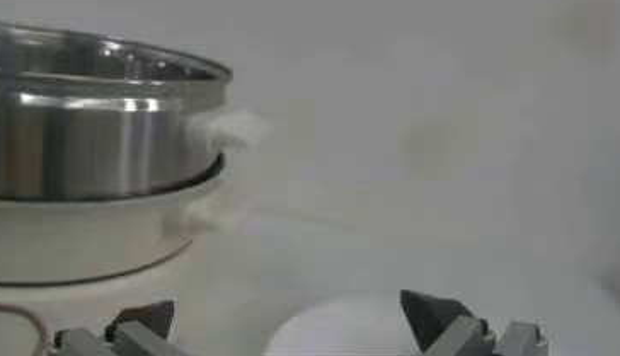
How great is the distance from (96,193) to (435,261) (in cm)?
49.1

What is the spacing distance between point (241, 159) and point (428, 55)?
280 mm

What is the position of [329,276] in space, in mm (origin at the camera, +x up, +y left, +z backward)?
(-109, -20, -622)

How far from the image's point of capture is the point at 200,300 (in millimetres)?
526

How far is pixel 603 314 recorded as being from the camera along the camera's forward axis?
0.662m

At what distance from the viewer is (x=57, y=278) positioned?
0.337m

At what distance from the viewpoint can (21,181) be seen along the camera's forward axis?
1.003 ft

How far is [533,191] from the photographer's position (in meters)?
0.746

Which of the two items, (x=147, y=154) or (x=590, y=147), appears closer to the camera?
(x=147, y=154)

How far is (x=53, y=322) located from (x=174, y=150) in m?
0.133

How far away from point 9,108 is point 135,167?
80mm

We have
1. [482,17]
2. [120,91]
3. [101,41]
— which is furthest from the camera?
[482,17]

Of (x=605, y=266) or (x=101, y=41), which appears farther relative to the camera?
(x=605, y=266)

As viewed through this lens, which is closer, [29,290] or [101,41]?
[29,290]

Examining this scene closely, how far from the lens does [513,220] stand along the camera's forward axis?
756mm

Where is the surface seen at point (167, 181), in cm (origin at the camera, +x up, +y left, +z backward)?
(-0.2, 9.5, -36.5)

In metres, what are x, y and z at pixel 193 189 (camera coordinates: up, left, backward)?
(-0.008, 0.081, -0.381)

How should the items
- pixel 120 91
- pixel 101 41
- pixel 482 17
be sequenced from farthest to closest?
pixel 482 17 → pixel 101 41 → pixel 120 91

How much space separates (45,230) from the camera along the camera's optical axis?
321 millimetres

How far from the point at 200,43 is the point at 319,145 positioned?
0.213 metres

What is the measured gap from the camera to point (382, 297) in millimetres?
590

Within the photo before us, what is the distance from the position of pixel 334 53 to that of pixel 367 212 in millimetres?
216

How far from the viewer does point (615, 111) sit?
2.352 feet
